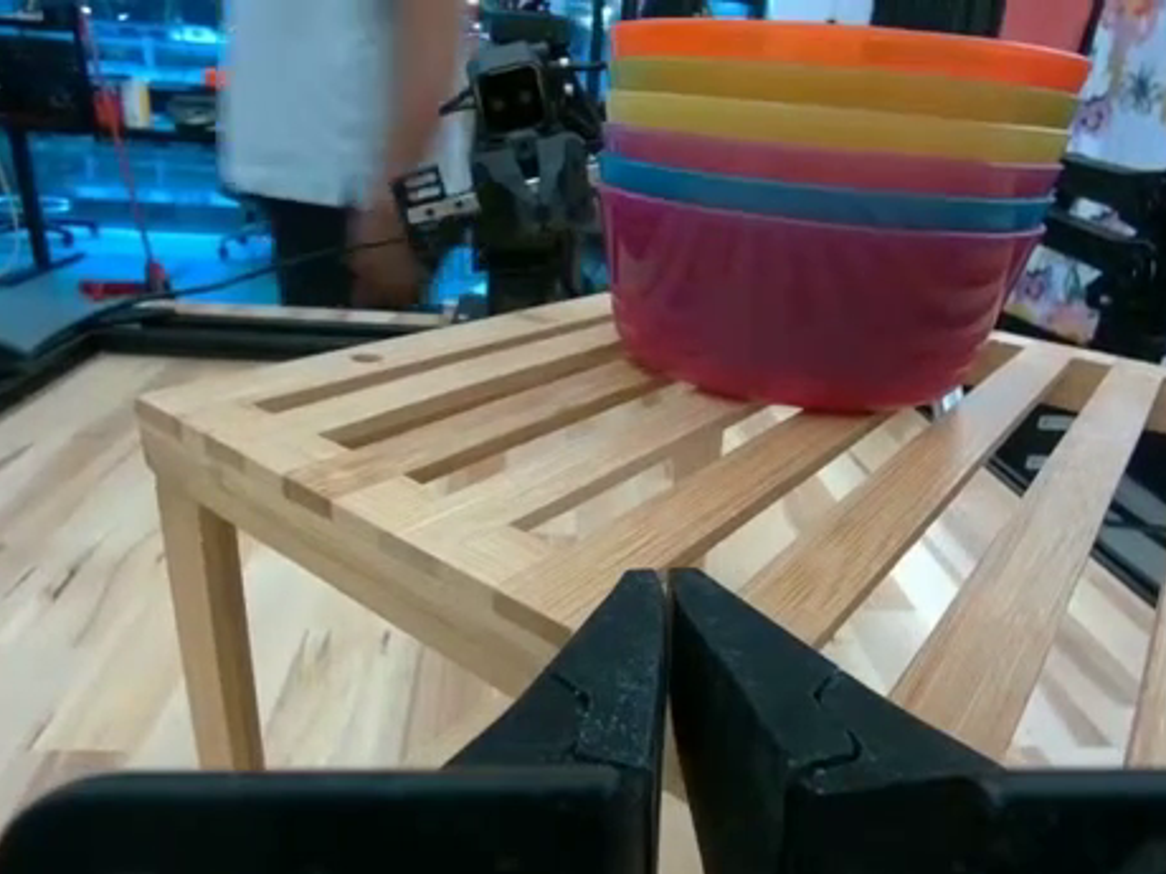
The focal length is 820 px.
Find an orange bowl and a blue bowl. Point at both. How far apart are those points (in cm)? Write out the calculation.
Orange bowl: at (728, 39), depth ≈ 17.7 cm
Blue bowl: at (764, 198), depth ≈ 18.3 cm
Gap across the image ≈ 3.4 cm
Depth gap = 18.3 − 17.7 = 0.6 cm
Total distance = √(gap across the image² + depth gap²) = √(3.4² + 0.6²) = 3.5 cm
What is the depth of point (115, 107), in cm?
417.4
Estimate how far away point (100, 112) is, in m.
4.160
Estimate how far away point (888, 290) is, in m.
0.181
